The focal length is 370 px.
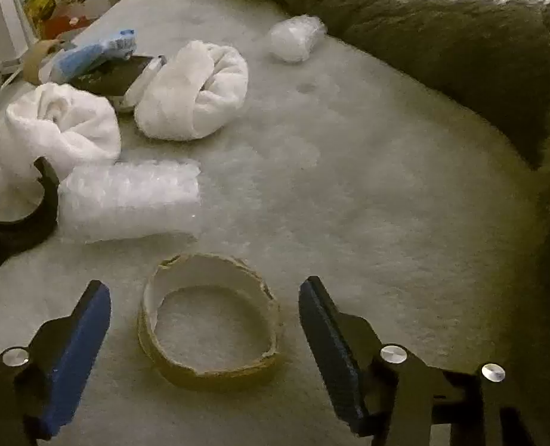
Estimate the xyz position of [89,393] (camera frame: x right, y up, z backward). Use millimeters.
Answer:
(-62, -62, -107)

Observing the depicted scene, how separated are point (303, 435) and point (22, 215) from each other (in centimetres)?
16.9

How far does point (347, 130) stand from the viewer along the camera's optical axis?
21.5cm

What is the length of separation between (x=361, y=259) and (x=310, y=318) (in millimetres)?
52

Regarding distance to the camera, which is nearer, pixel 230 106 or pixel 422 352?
pixel 422 352

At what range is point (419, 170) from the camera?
0.19m

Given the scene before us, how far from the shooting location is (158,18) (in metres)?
0.37

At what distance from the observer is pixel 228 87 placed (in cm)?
19.5

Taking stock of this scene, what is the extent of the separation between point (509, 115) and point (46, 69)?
1.136 ft

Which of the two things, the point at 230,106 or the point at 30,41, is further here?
the point at 30,41

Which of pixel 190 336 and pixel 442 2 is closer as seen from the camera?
pixel 190 336

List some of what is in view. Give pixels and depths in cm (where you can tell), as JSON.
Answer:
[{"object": "cardboard tape ring", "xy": [209, 328]}, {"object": "bed cover", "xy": [354, 156], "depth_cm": 19.9}]

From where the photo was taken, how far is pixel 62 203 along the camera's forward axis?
134mm

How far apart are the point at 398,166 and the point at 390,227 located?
0.04 metres

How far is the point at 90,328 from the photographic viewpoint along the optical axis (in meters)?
0.09

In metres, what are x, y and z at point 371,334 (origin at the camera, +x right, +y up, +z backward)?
(0.026, -0.030, -0.092)

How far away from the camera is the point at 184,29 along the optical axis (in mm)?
337

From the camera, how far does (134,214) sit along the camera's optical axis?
138 millimetres
